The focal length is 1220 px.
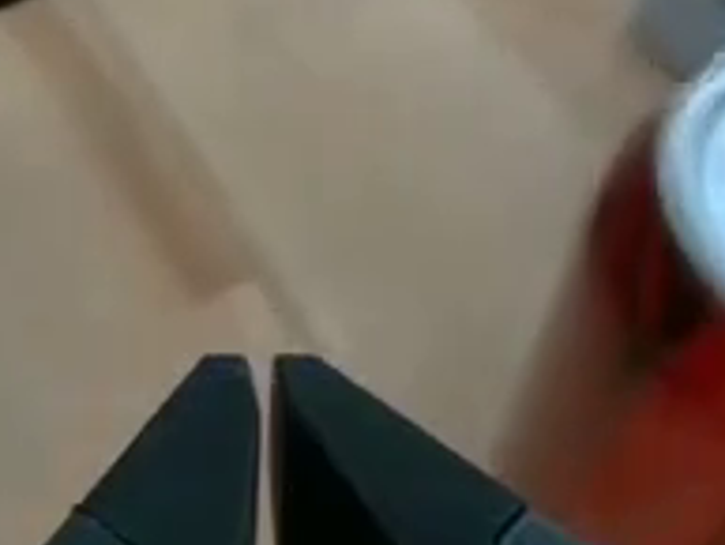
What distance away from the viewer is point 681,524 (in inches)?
6.69

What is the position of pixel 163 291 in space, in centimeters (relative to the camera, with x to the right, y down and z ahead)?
(-7.5, 0.7, 45.0)

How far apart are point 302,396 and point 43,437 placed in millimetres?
340

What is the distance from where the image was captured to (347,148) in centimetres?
30.9

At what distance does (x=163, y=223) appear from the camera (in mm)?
467

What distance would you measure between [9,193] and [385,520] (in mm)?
420

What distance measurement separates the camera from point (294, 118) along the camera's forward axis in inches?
12.33

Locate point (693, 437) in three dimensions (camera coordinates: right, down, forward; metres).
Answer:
(0.039, 0.020, 0.156)

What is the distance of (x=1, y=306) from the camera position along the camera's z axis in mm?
442

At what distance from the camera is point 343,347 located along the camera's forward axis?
27.8 cm

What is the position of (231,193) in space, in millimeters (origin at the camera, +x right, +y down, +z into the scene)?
(-33, -19, 299)

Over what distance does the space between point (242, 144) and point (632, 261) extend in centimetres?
16.6

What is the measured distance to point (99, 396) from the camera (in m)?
0.426

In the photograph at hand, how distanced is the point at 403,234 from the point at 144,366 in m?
0.168

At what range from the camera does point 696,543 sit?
0.172 meters

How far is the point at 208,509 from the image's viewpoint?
75 mm
